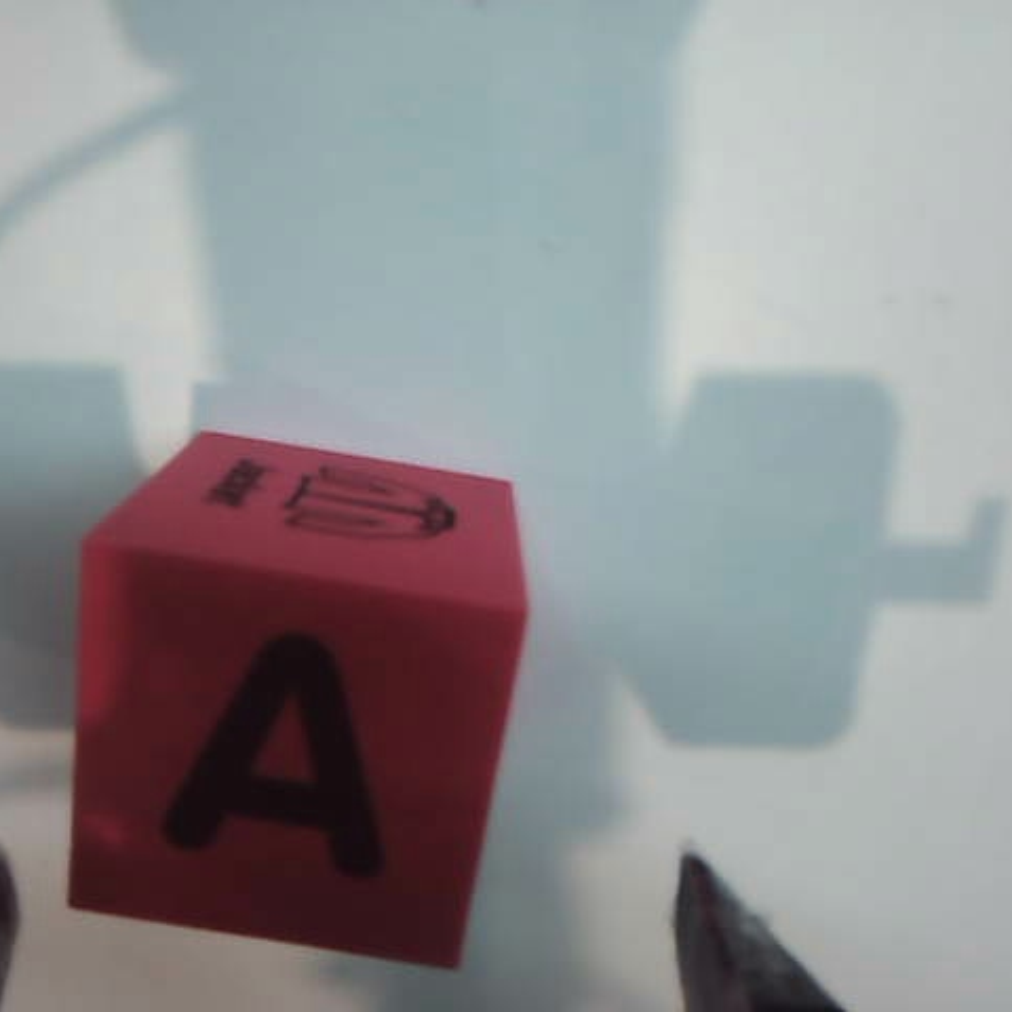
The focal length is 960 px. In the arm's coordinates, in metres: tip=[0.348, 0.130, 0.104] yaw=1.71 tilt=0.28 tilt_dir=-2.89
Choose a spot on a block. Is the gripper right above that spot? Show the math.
Block: pixel (300, 616)
Where the gripper would land: (365, 771)
Gap right in the picture ≈ -0.007 m
Gap up in the picture ≈ 0.019 m
Picture right, in the arm's axes = (cos(yaw), sin(yaw)) = (cos(1.71), sin(1.71)) = (-0.139, 0.990)
Picture up, in the arm's axes = (-sin(yaw), cos(yaw)) = (-0.990, -0.139)
Move = gap right · picture right + gap up · picture up = -0.007 · (-0.139, 0.990) + 0.019 · (-0.990, -0.139) = (-0.018, -0.010) m
Goal = tip + move = (0.348, 0.130) + (-0.018, -0.010) = (0.330, 0.120) m
Distance to move = √((-0.018)² + (-0.010)²) = 0.021 m
Lined up (within 0.02 m)? 0.021 ≥ 0.02, so no
